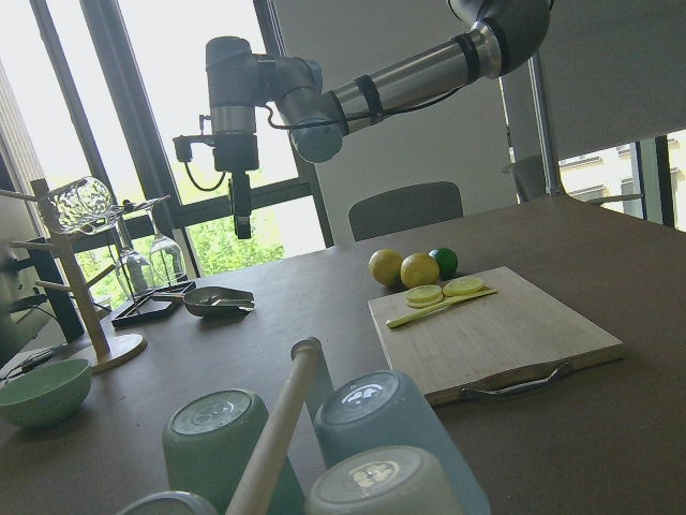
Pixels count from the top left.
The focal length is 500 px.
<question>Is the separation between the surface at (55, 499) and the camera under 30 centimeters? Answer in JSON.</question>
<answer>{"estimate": false}</answer>
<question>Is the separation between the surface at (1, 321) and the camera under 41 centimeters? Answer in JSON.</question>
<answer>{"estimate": false}</answer>
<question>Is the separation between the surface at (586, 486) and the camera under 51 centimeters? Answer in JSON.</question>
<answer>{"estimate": true}</answer>
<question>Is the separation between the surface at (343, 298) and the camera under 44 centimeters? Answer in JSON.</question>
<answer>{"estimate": false}</answer>
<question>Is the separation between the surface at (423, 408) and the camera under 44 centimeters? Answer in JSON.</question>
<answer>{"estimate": true}</answer>
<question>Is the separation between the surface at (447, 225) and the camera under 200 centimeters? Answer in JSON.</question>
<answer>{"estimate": true}</answer>
